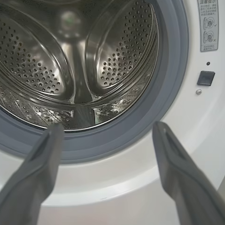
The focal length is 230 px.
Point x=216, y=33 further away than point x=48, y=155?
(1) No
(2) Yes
(2) Yes
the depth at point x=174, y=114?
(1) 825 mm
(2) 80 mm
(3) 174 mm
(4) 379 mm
(4) 379 mm
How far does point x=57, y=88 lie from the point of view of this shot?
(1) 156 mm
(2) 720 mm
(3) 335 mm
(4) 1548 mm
(2) 720 mm
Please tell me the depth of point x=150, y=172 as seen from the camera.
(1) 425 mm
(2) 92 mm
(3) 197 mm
(1) 425 mm
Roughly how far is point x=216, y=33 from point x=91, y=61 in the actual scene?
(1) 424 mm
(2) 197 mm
(1) 424 mm
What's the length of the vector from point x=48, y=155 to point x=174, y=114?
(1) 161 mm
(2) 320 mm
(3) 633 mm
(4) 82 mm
(2) 320 mm
